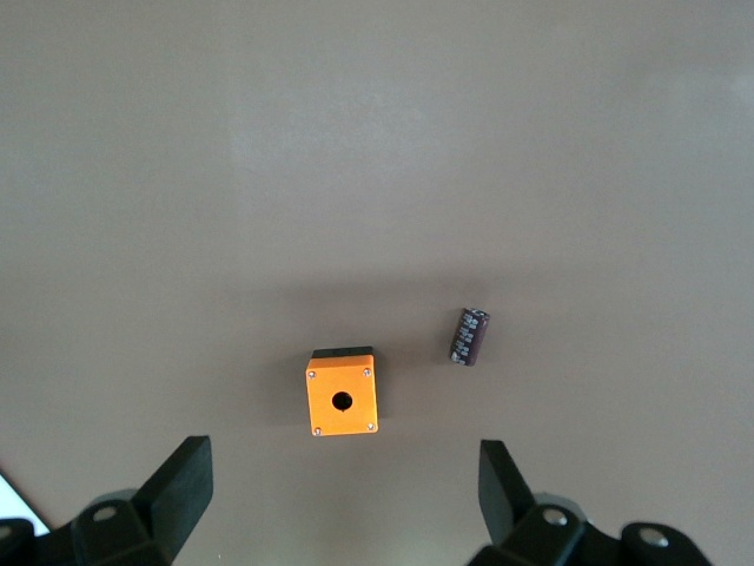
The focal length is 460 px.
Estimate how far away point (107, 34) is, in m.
0.47
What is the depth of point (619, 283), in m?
0.53
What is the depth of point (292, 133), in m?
0.49
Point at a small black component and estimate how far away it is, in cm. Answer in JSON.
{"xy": [470, 336], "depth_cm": 51.4}
